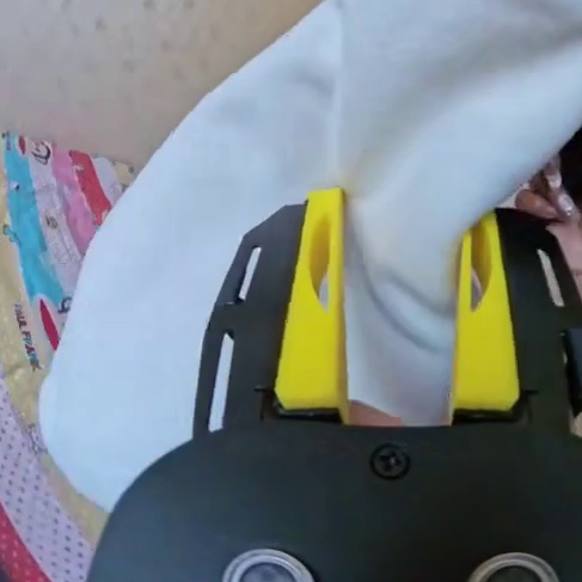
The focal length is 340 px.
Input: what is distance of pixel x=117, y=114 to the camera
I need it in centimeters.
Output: 126.7 centimeters
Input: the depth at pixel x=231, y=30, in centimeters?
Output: 127.1 centimeters
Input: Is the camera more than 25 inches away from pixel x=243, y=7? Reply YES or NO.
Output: YES
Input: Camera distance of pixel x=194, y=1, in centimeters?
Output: 107.2 centimeters
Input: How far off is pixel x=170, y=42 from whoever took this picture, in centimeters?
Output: 116.2 centimeters
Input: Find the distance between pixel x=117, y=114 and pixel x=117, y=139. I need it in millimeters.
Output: 114 millimeters
